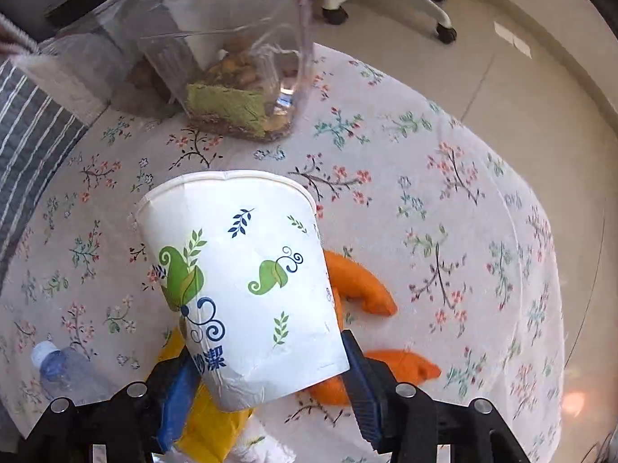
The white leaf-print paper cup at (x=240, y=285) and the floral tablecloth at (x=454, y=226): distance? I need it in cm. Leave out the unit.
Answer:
17.4
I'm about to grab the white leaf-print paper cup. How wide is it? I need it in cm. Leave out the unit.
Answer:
5.8
